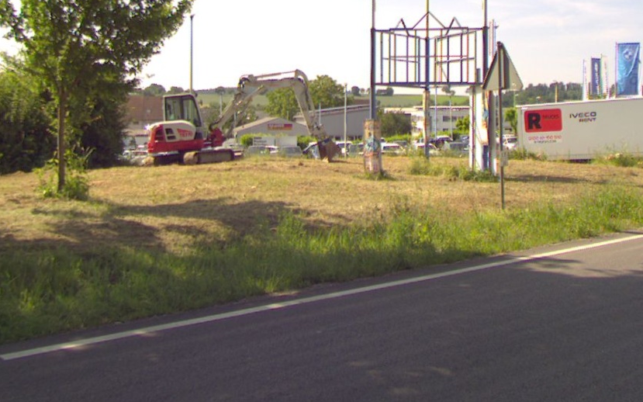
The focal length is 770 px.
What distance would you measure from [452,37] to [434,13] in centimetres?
182

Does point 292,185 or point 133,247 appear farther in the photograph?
point 292,185

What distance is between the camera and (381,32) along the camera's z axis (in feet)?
75.4

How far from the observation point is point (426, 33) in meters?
25.0

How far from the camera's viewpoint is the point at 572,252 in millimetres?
9805

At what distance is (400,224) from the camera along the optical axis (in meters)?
10.6

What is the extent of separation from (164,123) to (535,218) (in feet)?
52.4

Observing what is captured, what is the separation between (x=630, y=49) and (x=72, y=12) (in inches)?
1956

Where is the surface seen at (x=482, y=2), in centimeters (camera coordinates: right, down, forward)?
(463, -549, 2206)

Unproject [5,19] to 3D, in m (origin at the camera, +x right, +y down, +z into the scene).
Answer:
(-5.62, -3.10, 13.14)

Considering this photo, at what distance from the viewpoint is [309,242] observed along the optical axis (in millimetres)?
10716

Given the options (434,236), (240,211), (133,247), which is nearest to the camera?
(133,247)

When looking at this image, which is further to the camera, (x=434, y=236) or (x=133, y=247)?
(x=434, y=236)

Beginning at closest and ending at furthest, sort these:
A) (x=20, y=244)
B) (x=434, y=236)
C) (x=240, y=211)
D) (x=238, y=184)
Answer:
(x=20, y=244) < (x=434, y=236) < (x=240, y=211) < (x=238, y=184)

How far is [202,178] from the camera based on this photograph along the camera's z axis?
1706cm

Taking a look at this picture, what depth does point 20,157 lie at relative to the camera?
83.4 feet

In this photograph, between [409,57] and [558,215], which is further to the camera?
[409,57]

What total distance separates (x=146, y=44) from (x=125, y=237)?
4.25m

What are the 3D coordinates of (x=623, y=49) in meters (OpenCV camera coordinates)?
(21.23, -10.37, 55.06)

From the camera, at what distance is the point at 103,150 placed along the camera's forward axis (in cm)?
2898

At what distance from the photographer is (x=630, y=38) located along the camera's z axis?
180ft

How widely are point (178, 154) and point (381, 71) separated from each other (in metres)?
8.02

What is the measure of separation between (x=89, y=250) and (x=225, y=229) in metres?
2.49
